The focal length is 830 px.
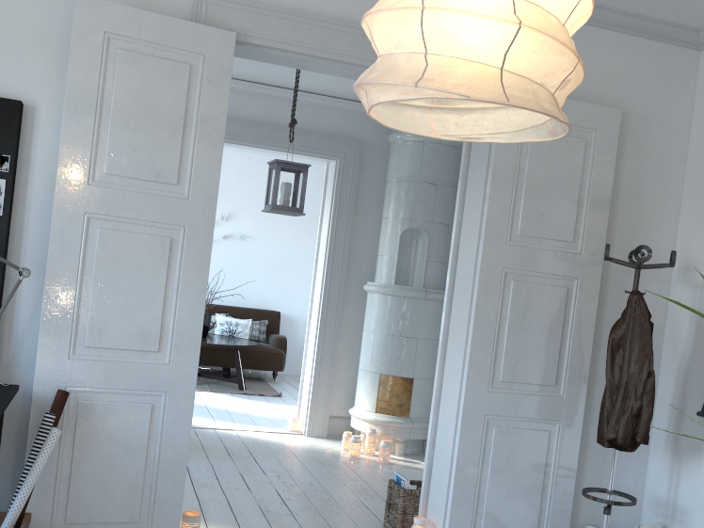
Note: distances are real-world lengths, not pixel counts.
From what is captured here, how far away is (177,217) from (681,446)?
2.70 m

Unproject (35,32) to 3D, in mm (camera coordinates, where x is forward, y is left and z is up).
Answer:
(3514, 1311, 957)

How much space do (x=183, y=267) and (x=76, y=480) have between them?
989 mm

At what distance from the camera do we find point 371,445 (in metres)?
6.43

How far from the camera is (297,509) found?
186 inches

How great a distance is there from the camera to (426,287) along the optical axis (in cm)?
663

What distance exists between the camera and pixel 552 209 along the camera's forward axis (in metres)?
4.09

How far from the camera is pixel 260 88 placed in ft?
22.1

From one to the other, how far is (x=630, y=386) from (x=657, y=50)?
1775mm

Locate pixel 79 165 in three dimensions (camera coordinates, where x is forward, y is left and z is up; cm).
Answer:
(341, 110, 40)

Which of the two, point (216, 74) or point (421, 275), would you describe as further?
point (421, 275)

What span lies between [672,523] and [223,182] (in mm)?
7716

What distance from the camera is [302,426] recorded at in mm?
7017

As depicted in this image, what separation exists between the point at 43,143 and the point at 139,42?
0.58 metres

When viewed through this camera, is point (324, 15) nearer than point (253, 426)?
Yes

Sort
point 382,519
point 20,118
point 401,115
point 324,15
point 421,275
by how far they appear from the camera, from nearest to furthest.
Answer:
point 401,115 → point 20,118 → point 324,15 → point 382,519 → point 421,275

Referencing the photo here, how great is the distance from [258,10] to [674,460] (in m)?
2.97

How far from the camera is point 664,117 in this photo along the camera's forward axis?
4358 millimetres

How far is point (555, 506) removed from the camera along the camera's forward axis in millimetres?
4126

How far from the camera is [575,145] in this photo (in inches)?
162

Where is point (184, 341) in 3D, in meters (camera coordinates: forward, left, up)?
(3.61, 0.73, -0.34)

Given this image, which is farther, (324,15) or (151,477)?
(324,15)

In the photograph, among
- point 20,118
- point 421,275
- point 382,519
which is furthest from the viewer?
point 421,275
